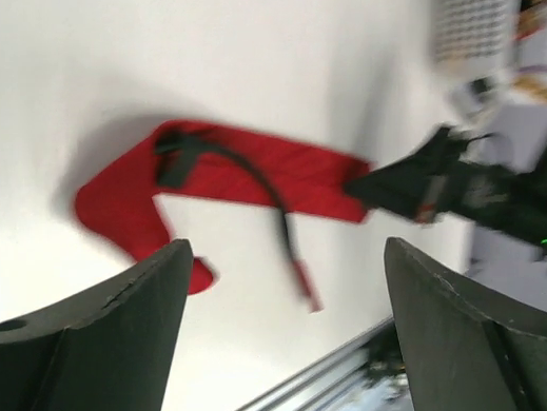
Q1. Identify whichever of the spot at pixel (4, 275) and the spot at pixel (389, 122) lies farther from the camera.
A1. The spot at pixel (389, 122)

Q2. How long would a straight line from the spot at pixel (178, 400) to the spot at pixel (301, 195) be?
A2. 203 millimetres

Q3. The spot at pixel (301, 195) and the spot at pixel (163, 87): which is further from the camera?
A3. The spot at pixel (301, 195)

